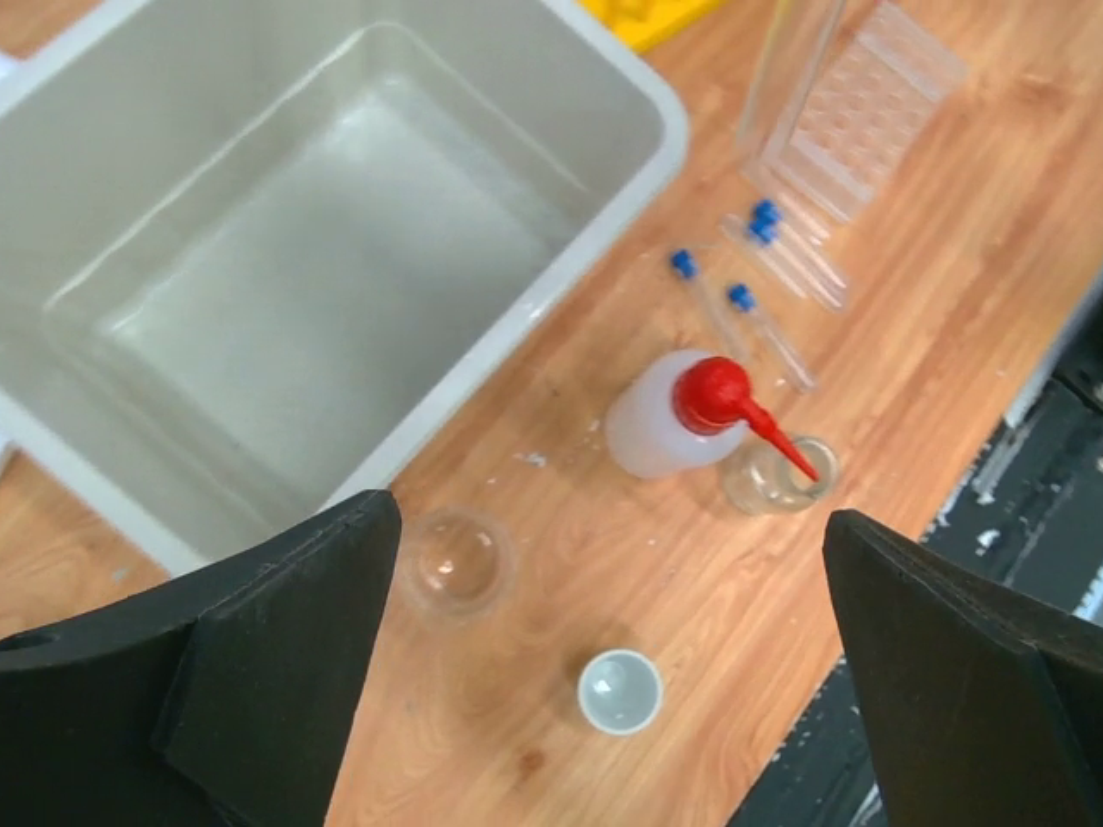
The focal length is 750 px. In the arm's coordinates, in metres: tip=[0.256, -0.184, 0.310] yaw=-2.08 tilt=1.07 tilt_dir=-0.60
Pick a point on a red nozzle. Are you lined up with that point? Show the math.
Red nozzle: at (712, 388)
Going straight down, the gripper lands at: (529, 546)
Error right in the image ≈ 0.069 m
Error up in the image ≈ 0.066 m
Image right, in the arm's axes = (cos(yaw), sin(yaw)) = (cos(-2.08), sin(-2.08)) = (-0.487, -0.873)
Image up, in the arm's axes = (-sin(yaw), cos(yaw)) = (0.873, -0.487)
Move = error right · image right + error up · image up = 0.069 · (-0.487, -0.873) + 0.066 · (0.873, -0.487) = (0.024, -0.092) m
New position = tip + move = (0.256, -0.184) + (0.024, -0.092) = (0.280, -0.276) m
Distance to move = √(0.024² + (-0.092)²) = 0.095 m
Lined up (within 0.02 m)? 0.095 ≥ 0.02, so no
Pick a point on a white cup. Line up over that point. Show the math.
White cup: at (621, 688)
Going straight down, the gripper lands at: (529, 546)
Error right in the image ≈ 0.053 m
Error up in the image ≈ -0.077 m
Image right, in the arm's axes = (cos(yaw), sin(yaw)) = (cos(-2.08), sin(-2.08)) = (-0.487, -0.873)
Image up, in the arm's axes = (-sin(yaw), cos(yaw)) = (0.873, -0.487)
Move = error right · image right + error up · image up = 0.053 · (-0.487, -0.873) + (-0.077) · (0.873, -0.487) = (-0.093, -0.009) m
New position = tip + move = (0.256, -0.184) + (-0.093, -0.009) = (0.163, -0.193) m
Distance to move = √((-0.093)² + (-0.009)²) = 0.093 m
Lined up already (within 0.02 m)? 0.093 ≥ 0.02, so no
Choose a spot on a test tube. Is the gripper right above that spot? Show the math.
Test tube: at (741, 300)
Going straight down, the gripper lands at: (529, 546)
Error right in the image ≈ 0.128 m
Error up in the image ≈ 0.160 m
Image right, in the arm's axes = (cos(yaw), sin(yaw)) = (cos(-2.08), sin(-2.08)) = (-0.487, -0.873)
Image up, in the arm's axes = (-sin(yaw), cos(yaw)) = (0.873, -0.487)
Move = error right · image right + error up · image up = 0.128 · (-0.487, -0.873) + 0.160 · (0.873, -0.487) = (0.077, -0.190) m
New position = tip + move = (0.256, -0.184) + (0.077, -0.190) = (0.333, -0.374) m
Distance to move = √(0.077² + (-0.190)²) = 0.205 m
Lined up (within 0.02 m)? 0.205 ≥ 0.02, so no
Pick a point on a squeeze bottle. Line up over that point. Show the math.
Squeeze bottle: at (676, 421)
Going straight down, the gripper lands at: (529, 546)
Error right in the image ≈ 0.060 m
Error up in the image ≈ 0.058 m
Image right, in the arm's axes = (cos(yaw), sin(yaw)) = (cos(-2.08), sin(-2.08)) = (-0.487, -0.873)
Image up, in the arm's axes = (-sin(yaw), cos(yaw)) = (0.873, -0.487)
Move = error right · image right + error up · image up = 0.060 · (-0.487, -0.873) + 0.058 · (0.873, -0.487) = (0.021, -0.081) m
New position = tip + move = (0.256, -0.184) + (0.021, -0.081) = (0.277, -0.265) m
Distance to move = √(0.021² + (-0.081)²) = 0.084 m
Lined up already (within 0.02 m)? 0.084 ≥ 0.02, so no
